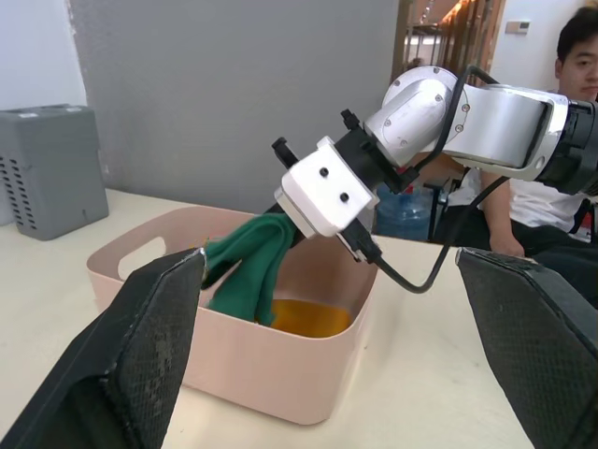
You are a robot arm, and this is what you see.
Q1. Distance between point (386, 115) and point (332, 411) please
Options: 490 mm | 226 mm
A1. 226 mm

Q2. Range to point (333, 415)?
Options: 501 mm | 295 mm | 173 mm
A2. 295 mm

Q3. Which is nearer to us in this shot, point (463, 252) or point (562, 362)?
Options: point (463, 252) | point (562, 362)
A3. point (562, 362)

